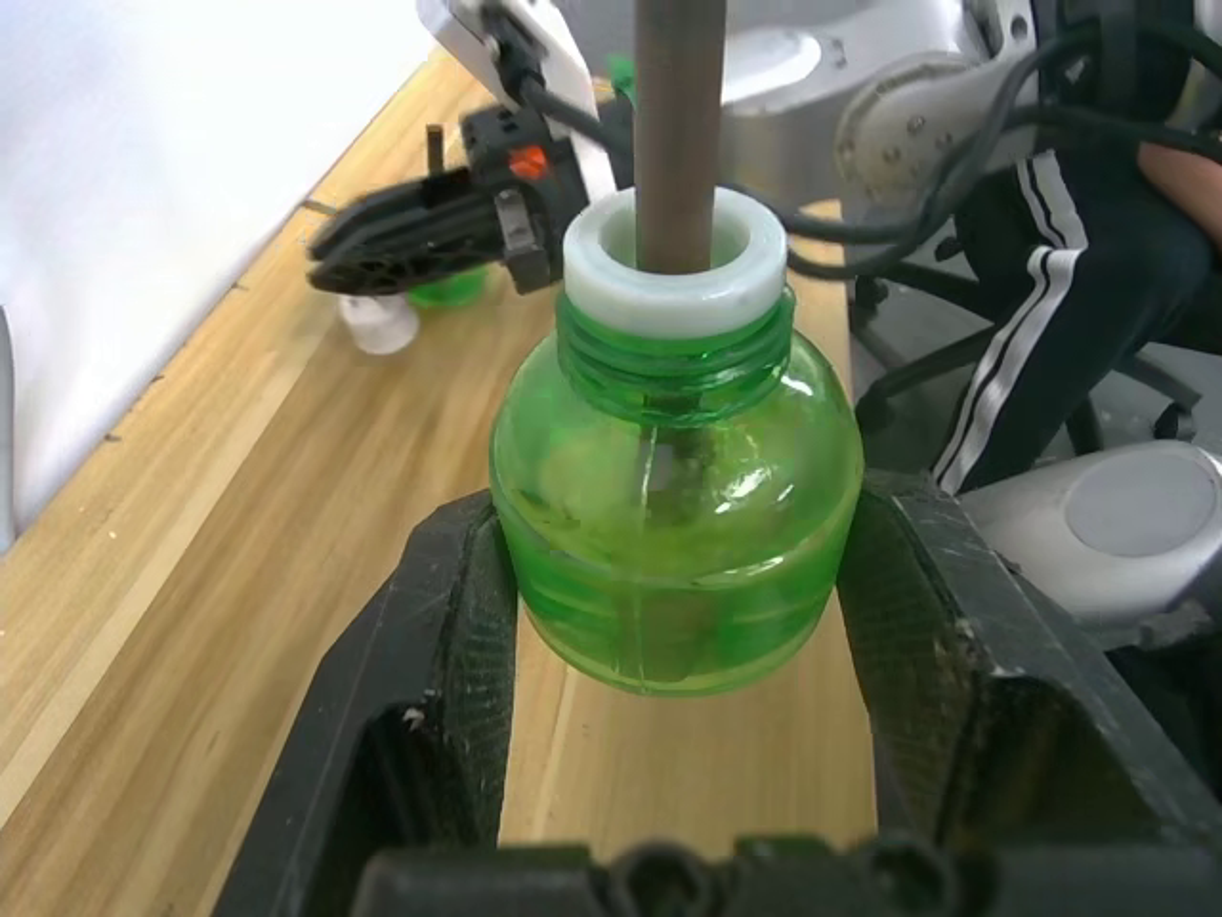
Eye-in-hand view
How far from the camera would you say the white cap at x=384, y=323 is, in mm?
Approximately 329 millimeters.
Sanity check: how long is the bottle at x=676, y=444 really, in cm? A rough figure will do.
6 centimeters, roughly.
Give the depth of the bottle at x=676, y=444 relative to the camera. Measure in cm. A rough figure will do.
Approximately 7 centimeters.
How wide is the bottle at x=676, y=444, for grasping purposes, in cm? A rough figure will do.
My estimate is 4 centimeters.
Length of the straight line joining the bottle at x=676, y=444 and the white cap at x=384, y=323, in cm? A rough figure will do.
It comes to 28 centimeters.
